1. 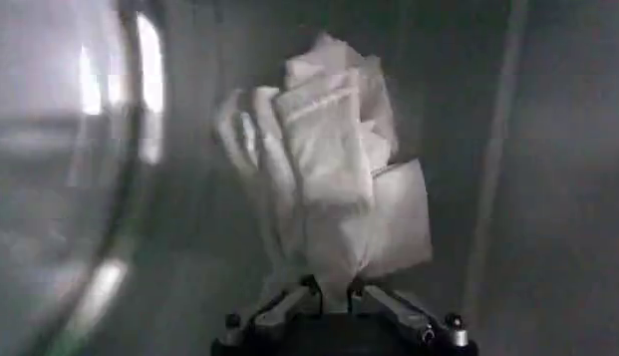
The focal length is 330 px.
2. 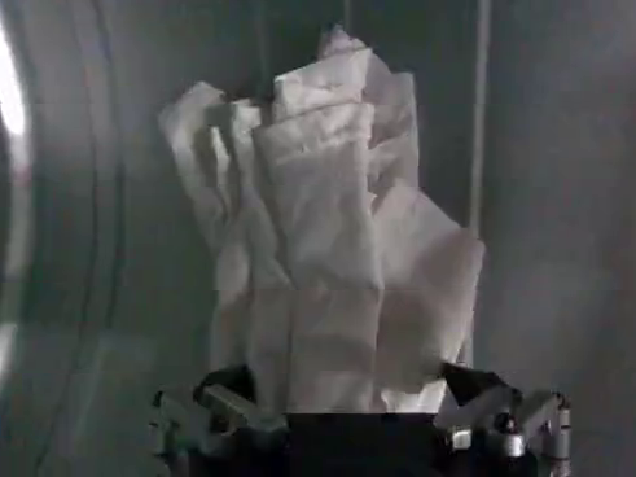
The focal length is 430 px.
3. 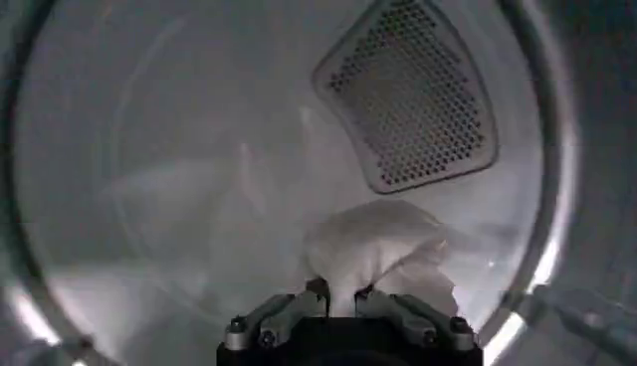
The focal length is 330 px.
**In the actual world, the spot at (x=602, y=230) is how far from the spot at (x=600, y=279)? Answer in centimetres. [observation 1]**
4.1

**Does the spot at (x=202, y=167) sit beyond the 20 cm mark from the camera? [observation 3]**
yes

